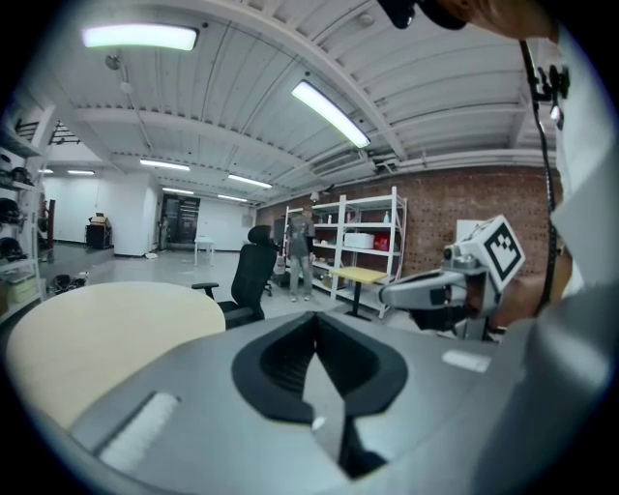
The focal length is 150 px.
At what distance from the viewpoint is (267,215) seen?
5807mm

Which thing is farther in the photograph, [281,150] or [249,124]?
[281,150]

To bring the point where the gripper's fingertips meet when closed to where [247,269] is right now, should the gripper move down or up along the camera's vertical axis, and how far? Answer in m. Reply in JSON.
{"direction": "down", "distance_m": 0.167}

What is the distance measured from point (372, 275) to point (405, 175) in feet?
6.137

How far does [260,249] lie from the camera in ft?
3.645

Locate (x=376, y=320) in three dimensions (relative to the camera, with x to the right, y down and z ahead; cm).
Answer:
(92.8, 108.9, 176.5)

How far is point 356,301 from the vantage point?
175.3cm

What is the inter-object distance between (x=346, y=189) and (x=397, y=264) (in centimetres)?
189.1

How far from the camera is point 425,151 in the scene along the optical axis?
181.0 centimetres

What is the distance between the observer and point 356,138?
1.510 meters

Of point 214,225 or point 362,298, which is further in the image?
point 214,225

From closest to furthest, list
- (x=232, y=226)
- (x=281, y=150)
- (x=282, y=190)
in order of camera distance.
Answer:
1. (x=281, y=150)
2. (x=282, y=190)
3. (x=232, y=226)

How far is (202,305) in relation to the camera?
55.8 cm

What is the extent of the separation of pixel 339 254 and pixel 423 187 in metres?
1.812

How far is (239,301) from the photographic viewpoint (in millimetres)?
1108

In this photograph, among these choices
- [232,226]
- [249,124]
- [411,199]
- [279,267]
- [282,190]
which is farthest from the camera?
[232,226]

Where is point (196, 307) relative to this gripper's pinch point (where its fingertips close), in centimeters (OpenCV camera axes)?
(-51.3, 24.3, 41.2)

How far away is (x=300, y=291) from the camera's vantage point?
8.962 feet

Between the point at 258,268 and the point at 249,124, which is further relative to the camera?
the point at 249,124

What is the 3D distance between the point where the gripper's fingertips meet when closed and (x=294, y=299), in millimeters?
2317

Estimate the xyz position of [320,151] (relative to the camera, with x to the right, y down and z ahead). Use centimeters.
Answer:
(20.9, -172.9, 249.7)

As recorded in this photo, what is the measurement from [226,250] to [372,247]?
5656 millimetres

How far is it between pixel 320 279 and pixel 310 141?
8.916 ft

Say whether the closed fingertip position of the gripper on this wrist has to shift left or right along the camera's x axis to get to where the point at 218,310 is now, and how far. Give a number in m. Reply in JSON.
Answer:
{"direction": "left", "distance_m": 0.412}

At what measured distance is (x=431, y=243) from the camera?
6.068 ft

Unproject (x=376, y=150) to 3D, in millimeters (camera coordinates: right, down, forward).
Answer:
(1172, -1607, 2162)

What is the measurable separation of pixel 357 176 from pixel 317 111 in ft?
5.936
